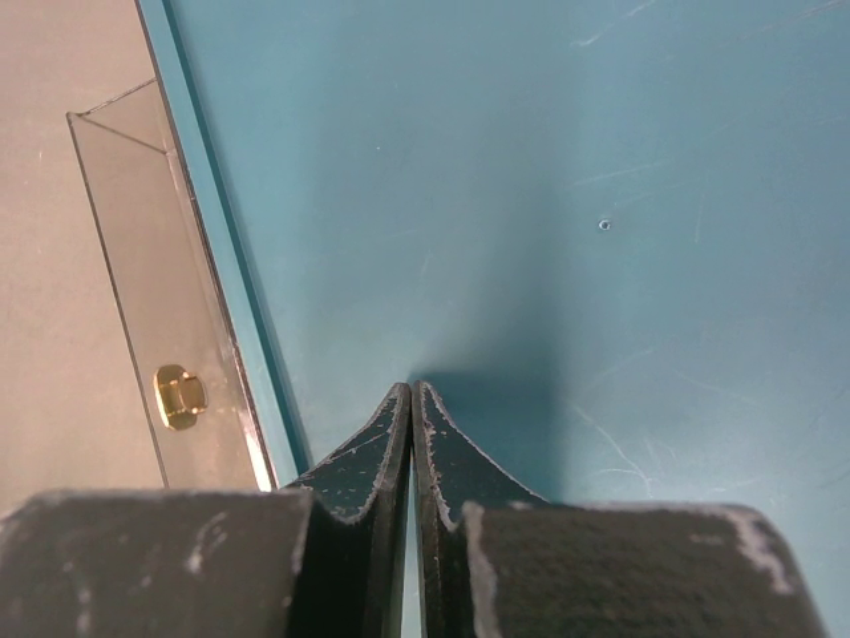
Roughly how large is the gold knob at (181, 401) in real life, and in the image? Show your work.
Actual size ≈ 4.2 cm
Edges: (173, 365), (187, 427)
Size in pixels = √((187 - 173)² + (427 - 365)²) = 64 px
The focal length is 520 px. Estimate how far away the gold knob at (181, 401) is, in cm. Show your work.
Depth = focal length × actual size / size in pixels = 520 × 4.2 / 64 = 34.1 cm
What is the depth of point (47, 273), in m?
0.371
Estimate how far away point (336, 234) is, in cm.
15.1
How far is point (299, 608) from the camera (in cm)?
3.0
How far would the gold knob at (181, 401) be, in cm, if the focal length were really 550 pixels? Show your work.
Depth = focal length × actual size / size in pixels = 550 × 4.2 / 64 = 36.1 cm
